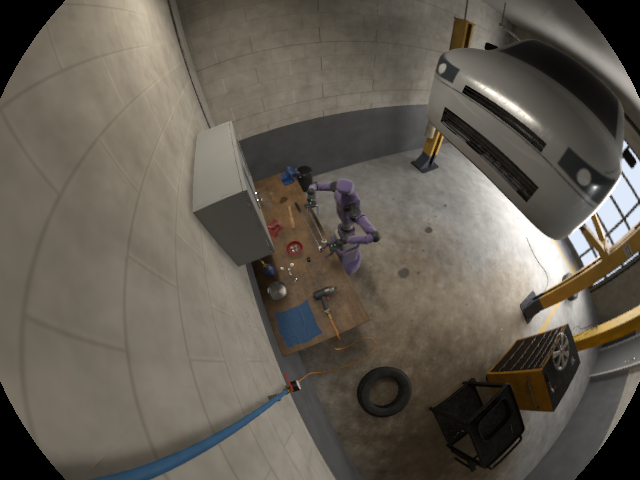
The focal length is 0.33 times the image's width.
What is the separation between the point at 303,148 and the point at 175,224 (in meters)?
2.740

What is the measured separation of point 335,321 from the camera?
146.1 cm

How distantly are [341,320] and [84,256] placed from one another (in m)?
1.496

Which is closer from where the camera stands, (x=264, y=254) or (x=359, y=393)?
(x=264, y=254)

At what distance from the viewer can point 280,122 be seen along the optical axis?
8.124 ft

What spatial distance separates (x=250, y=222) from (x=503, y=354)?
3.394m

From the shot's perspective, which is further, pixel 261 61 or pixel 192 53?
pixel 261 61

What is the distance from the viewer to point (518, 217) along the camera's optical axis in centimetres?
292.5

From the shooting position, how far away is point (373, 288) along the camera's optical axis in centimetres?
248.2

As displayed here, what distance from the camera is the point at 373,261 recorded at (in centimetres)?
266.9

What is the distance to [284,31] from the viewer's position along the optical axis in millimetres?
1467

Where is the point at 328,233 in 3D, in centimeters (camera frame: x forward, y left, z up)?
(292.3, -11.8, 9.0)

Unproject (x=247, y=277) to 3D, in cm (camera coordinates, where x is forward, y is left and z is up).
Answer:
(141.0, 51.1, -26.4)

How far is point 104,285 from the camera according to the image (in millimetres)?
220

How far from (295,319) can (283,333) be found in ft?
0.458

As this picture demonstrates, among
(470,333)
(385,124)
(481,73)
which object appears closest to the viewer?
(481,73)

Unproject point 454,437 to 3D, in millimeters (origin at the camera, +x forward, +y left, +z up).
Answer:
(1281, -1541, -2263)

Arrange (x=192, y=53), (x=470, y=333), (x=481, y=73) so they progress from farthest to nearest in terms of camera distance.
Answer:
(x=470, y=333) > (x=192, y=53) > (x=481, y=73)

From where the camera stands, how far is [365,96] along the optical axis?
8.400ft

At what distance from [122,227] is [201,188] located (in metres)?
0.593

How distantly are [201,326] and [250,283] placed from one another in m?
0.914

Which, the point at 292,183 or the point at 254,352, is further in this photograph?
the point at 292,183

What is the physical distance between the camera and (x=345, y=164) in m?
3.596
